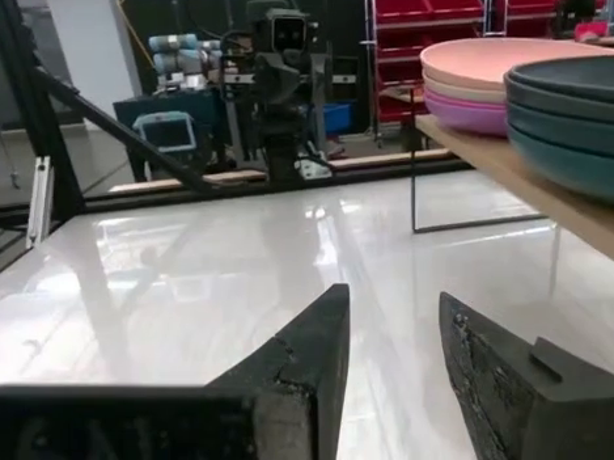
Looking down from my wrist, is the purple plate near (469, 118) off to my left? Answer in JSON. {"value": false}
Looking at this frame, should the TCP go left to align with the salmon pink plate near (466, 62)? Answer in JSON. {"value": false}
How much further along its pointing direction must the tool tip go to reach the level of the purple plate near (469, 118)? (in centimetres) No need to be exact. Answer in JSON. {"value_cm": 26}
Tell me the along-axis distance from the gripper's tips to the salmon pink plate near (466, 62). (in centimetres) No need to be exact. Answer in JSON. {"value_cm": 34}
